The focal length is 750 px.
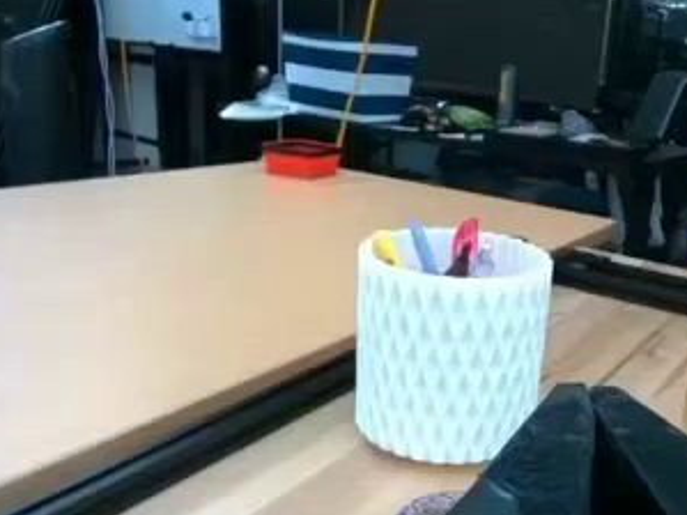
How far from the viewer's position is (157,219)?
104.1cm

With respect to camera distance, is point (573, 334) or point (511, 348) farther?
point (573, 334)

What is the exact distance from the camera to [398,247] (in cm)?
49.2

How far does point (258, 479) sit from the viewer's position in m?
0.441

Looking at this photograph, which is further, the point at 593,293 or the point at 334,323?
the point at 593,293

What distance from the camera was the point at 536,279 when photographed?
1.383 feet

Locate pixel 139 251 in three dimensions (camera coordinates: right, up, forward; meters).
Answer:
(-0.219, 0.005, 0.897)

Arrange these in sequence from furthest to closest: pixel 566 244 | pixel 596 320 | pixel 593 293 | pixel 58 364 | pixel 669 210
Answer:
pixel 669 210 → pixel 566 244 → pixel 593 293 → pixel 596 320 → pixel 58 364

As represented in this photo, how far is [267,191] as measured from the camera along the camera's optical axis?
4.064ft

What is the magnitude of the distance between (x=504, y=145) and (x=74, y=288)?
1.688 metres

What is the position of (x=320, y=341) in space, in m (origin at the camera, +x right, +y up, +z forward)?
(-0.016, -0.071, 0.643)

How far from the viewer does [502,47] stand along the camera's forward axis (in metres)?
2.324

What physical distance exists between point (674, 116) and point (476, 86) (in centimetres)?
63.7

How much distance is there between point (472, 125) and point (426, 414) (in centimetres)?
206.3

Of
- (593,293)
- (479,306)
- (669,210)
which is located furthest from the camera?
(669,210)

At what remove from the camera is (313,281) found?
796 millimetres

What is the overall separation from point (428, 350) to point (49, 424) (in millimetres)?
255

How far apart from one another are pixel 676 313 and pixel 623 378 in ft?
0.655

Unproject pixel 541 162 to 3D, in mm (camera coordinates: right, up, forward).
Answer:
(597, 290, 2197)

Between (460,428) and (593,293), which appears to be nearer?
(460,428)

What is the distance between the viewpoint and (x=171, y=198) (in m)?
1.167

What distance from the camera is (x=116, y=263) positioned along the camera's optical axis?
85.7 cm

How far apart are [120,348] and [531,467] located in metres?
0.594
